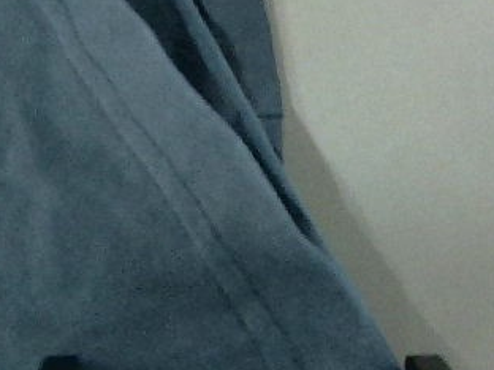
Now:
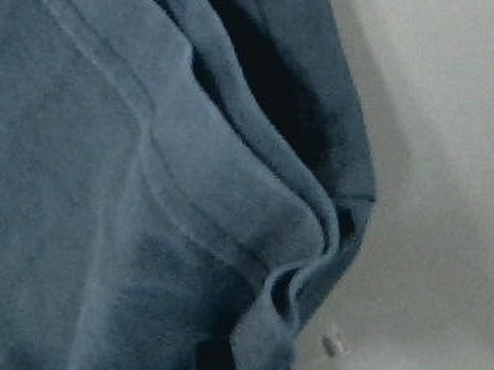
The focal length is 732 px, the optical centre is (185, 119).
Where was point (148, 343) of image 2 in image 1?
[24, 240]
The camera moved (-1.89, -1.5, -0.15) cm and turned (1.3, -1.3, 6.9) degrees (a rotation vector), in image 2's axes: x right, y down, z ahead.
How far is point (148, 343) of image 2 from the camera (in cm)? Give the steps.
In image 1: (24, 240)
Lens distortion: small
Without the rotation = (24, 240) rotated by (-1.3, 1.3, -6.9) degrees = (57, 274)
Disparity in x = 57 - 148 = -91 px
Pixels from centre = 57 - 185 = -128 px
Depth = (focal length * move right - pixels from centre * move ahead) / disparity = (732 * (-1.89) - (-128) * (-0.15)) / (-91) = (-1383.48 - 19.2) / (-91) = -1402.68 / (-91) = 15.4 cm
